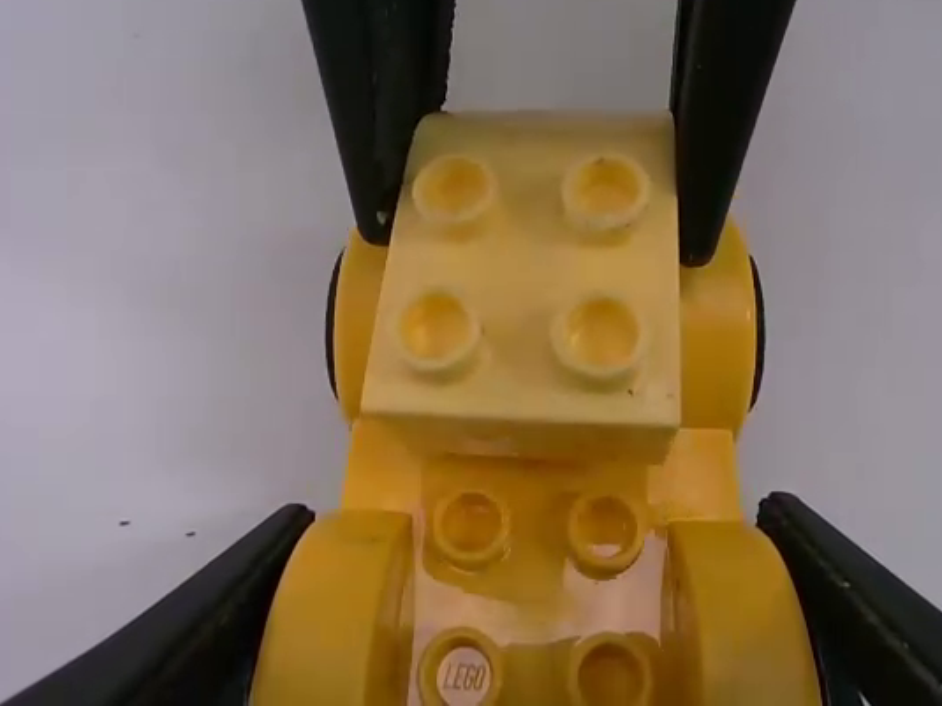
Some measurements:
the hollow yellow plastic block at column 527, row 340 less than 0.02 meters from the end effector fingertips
no
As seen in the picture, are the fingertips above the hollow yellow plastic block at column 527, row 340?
no
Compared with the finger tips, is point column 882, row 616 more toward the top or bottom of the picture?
bottom
